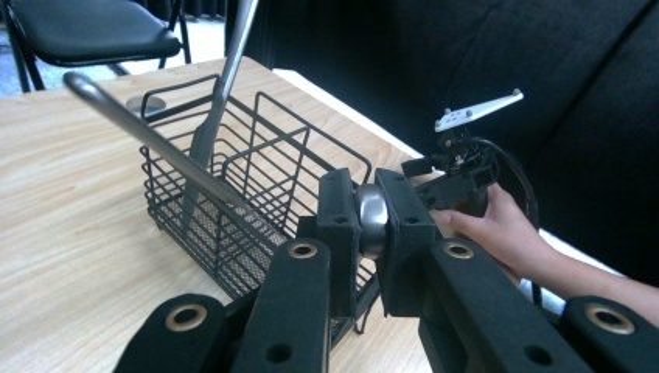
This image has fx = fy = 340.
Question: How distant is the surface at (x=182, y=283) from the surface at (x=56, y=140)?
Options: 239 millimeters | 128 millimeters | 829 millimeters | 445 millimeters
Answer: 239 millimeters

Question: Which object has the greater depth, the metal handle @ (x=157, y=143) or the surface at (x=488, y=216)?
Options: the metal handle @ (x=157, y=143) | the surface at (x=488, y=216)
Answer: the surface at (x=488, y=216)

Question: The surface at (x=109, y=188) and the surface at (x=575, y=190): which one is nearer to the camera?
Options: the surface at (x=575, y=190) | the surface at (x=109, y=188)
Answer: the surface at (x=109, y=188)

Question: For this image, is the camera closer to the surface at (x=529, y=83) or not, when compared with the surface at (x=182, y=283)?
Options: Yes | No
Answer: No

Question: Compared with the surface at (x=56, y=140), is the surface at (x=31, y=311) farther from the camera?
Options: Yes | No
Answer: No

